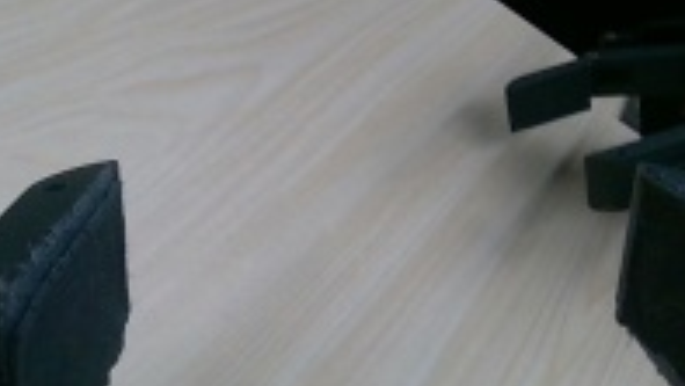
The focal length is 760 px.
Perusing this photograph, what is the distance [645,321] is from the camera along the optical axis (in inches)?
3.76

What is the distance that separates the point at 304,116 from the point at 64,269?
0.800 feet

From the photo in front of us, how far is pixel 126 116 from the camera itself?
10.75 inches

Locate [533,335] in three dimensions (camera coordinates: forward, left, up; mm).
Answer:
(287, -71, -53)

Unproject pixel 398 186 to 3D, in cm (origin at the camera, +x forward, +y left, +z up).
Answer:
(31.2, -2.2, 0.3)

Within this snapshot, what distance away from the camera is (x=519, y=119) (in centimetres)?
34.8

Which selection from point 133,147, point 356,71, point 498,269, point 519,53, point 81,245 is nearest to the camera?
point 81,245

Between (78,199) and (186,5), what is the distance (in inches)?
10.64

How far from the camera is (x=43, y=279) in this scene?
72 mm

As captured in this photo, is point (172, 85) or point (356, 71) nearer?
point (172, 85)

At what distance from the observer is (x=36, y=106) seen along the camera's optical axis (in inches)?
10.16

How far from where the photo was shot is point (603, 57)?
339 mm

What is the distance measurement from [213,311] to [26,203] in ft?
0.50

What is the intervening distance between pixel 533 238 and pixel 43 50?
0.699ft

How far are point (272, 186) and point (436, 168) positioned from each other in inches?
3.32

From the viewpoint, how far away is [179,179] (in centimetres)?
26.4

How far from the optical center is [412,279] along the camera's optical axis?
280mm

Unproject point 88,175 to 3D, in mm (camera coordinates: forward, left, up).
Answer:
(91, 31, 2)

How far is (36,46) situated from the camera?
0.28 metres

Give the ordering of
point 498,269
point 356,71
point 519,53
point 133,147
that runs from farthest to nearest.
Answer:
1. point 519,53
2. point 356,71
3. point 498,269
4. point 133,147

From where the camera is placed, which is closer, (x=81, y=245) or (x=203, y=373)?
(x=81, y=245)

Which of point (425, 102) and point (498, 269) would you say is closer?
point (498, 269)

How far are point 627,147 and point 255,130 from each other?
0.14 metres
